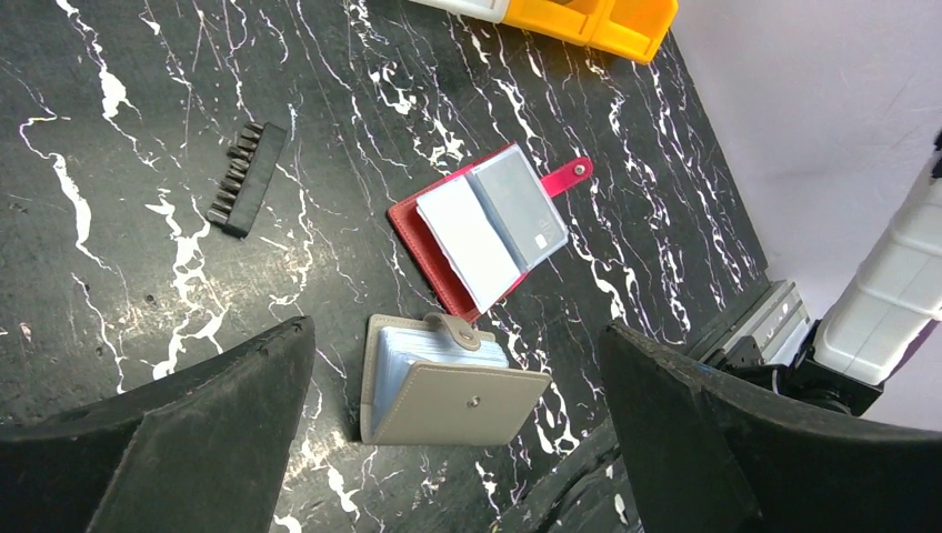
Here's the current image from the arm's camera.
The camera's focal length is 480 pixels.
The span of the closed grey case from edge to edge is 8 cm.
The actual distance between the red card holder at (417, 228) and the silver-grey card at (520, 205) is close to 9 cm.
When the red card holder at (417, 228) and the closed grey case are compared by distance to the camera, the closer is the closed grey case.
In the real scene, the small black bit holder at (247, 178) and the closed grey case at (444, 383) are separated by 17 cm, point to point.
